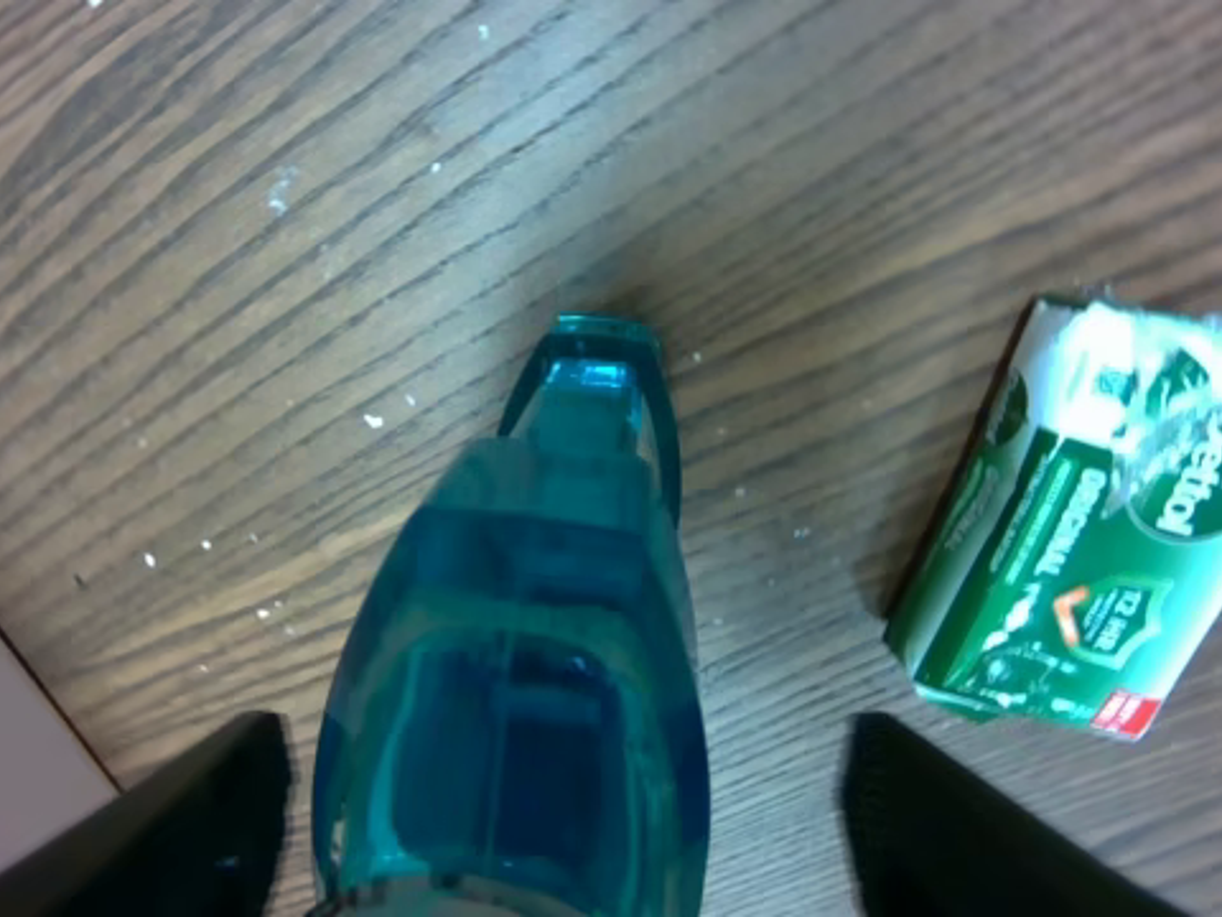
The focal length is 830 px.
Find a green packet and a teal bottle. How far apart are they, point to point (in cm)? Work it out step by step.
Green packet: pixel (1162, 421), depth ≈ 15.6 cm
Teal bottle: pixel (512, 747), depth ≈ 6.6 cm
Difference in the image plane ≈ 12.3 cm
Depth difference = 15.6 - 6.6 = 9.0 cm
Straight-line distance = sqrt(difference in the image plane^2 + depth difference^2) = sqrt(12.3^2 + 9.0^2) = 15.2 cm
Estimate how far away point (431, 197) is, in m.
0.185
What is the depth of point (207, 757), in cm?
7.9
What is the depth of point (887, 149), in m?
0.173
